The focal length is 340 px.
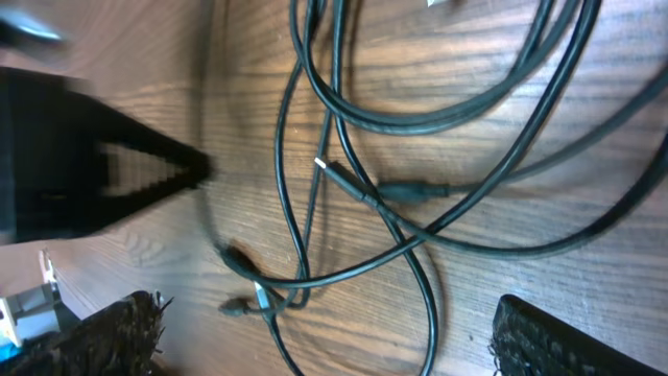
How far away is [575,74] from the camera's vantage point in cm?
12.2

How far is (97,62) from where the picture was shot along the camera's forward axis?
0.36 metres

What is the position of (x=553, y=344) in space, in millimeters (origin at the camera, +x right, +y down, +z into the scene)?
(47, 34, 71)

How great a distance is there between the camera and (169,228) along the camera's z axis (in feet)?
1.15

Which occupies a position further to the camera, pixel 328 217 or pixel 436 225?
pixel 328 217

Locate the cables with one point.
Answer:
[412, 191]

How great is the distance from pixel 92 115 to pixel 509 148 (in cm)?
18.0

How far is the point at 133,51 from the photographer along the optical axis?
1.025ft

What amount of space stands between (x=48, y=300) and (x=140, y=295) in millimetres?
3934

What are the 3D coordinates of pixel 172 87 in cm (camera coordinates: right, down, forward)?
(-13.4, -8.4, 28.5)

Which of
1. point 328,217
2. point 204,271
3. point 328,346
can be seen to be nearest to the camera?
point 328,217

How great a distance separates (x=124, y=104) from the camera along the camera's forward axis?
348 mm

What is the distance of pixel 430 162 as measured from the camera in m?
0.16

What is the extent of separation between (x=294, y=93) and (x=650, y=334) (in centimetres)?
19.6

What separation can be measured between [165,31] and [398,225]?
24.2 cm

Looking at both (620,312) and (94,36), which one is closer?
(620,312)

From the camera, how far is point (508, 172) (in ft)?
0.47

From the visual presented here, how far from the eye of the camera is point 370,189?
0.18 metres
